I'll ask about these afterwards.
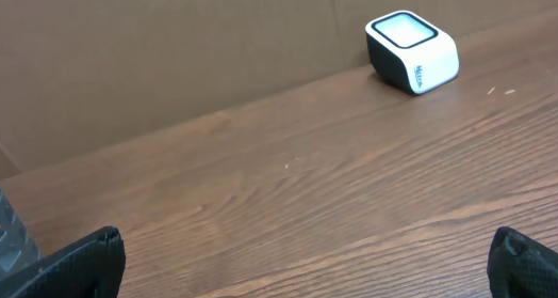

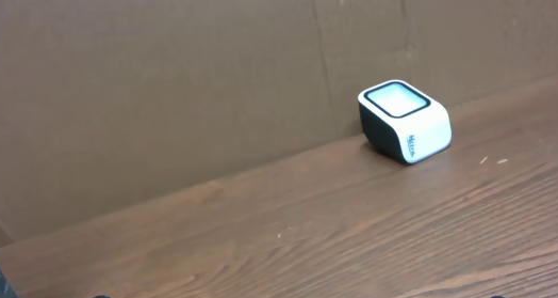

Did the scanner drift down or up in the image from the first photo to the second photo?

Down

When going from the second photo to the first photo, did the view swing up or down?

Down

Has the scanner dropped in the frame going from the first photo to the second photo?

Yes

